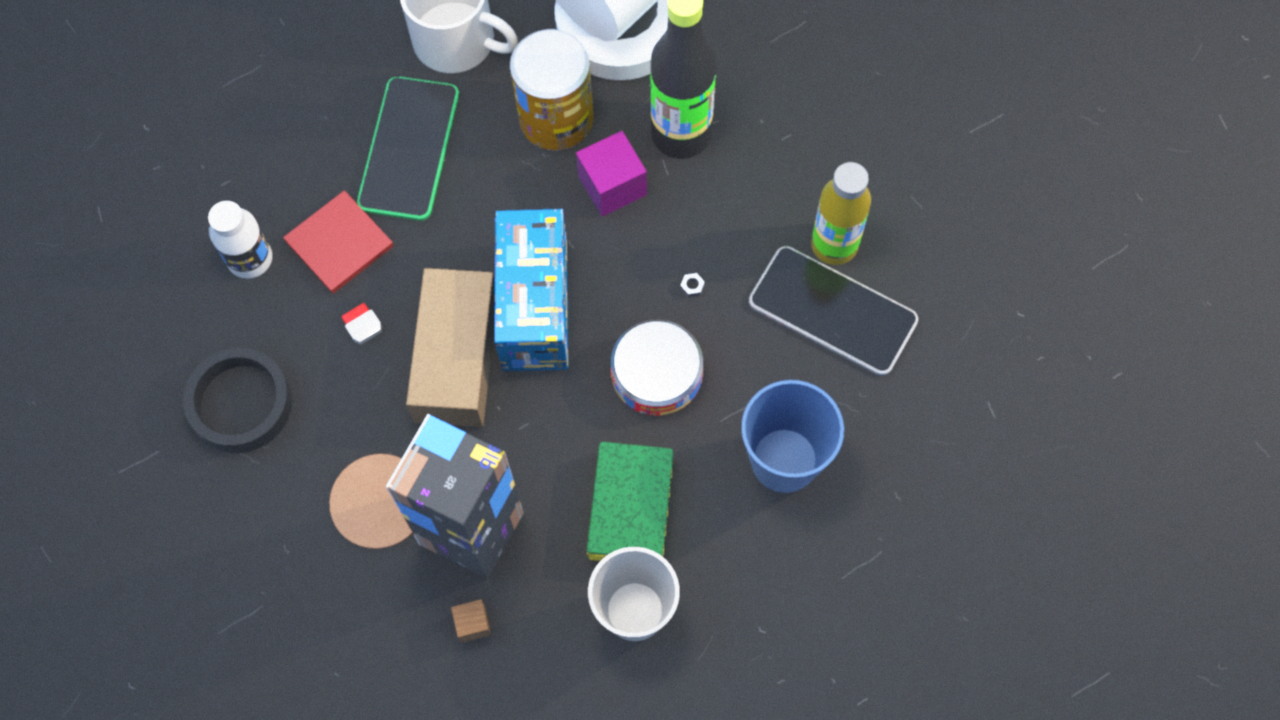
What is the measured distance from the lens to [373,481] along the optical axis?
1447 mm

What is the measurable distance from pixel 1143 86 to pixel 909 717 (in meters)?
0.679

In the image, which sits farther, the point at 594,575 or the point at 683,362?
the point at 683,362

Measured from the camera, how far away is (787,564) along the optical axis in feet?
4.657

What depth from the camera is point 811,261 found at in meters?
1.515

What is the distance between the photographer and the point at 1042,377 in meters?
1.479

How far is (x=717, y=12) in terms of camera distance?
1.623 metres

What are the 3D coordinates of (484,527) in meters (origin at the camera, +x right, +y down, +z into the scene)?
(-0.129, 0.139, 1.314)

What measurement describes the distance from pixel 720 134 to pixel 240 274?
19.18 inches

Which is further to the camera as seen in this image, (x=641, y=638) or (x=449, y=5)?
(x=449, y=5)

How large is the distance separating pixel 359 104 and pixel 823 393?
567mm

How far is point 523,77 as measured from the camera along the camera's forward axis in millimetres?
1472

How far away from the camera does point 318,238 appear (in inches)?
60.16

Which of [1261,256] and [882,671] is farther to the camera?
[1261,256]

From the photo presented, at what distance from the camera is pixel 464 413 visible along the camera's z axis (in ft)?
4.701

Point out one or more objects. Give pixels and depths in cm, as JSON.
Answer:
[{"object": "cup", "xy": [633, 592], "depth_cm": 140.8}]

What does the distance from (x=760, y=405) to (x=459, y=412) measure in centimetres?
27.2

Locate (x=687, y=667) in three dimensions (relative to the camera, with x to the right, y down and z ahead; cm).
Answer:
(4.2, 26.9, 138.8)
